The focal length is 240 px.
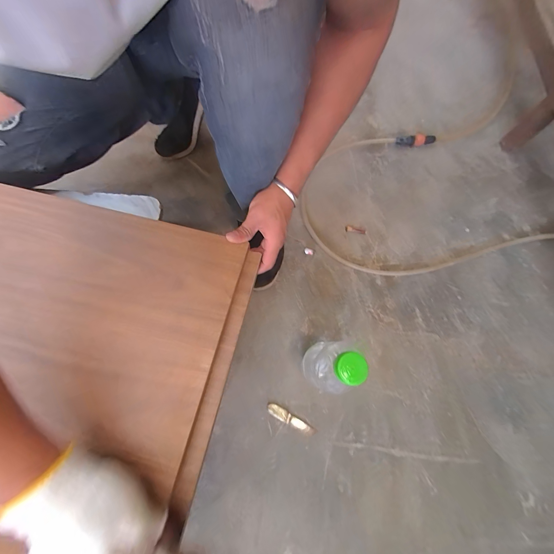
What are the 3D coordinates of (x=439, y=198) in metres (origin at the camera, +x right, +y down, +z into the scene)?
(0.423, -0.203, 0.628)

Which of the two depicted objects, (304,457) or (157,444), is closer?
(157,444)

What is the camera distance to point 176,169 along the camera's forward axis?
0.644m

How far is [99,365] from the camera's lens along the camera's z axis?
31.1 cm

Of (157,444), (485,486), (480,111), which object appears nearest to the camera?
(157,444)

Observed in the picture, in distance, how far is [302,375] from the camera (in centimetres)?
49.4

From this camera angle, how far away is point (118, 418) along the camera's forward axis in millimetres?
289

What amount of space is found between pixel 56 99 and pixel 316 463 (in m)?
0.769

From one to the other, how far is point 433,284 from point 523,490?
40.2 cm

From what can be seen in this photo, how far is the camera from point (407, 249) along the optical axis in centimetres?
58.7

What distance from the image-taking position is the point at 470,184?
63.3 centimetres

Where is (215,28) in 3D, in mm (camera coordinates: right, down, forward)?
(-47, -191, 186)

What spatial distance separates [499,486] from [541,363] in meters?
0.259

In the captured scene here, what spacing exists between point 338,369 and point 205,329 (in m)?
0.182

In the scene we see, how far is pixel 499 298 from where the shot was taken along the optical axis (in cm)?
55.2

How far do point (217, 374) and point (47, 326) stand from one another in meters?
0.236

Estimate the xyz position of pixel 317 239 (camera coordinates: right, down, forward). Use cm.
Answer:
(9.8, -9.1, 58.2)

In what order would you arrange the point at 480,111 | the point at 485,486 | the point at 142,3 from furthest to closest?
the point at 480,111
the point at 485,486
the point at 142,3

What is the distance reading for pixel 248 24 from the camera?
174 millimetres

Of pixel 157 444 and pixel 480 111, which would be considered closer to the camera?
pixel 157 444

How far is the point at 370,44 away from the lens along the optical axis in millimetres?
294

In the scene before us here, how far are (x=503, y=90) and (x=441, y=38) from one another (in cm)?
33.9

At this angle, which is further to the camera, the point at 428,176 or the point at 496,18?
the point at 496,18
